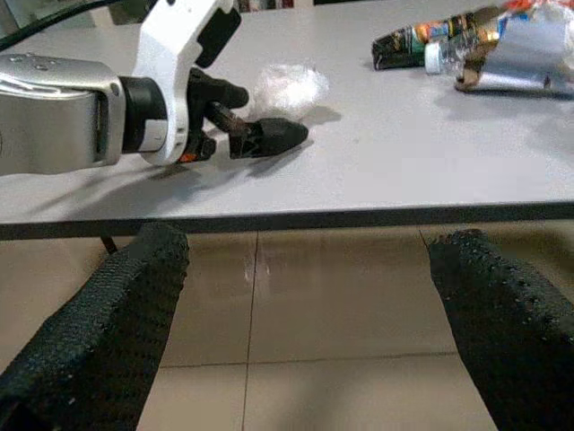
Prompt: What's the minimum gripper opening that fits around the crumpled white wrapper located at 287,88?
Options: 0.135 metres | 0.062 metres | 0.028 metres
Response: 0.062 metres

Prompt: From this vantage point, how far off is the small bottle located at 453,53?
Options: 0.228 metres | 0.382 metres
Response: 0.382 metres

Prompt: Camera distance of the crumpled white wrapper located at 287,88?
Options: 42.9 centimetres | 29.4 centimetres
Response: 29.4 centimetres

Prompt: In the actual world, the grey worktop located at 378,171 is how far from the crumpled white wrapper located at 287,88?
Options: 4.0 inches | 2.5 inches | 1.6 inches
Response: 4.0 inches

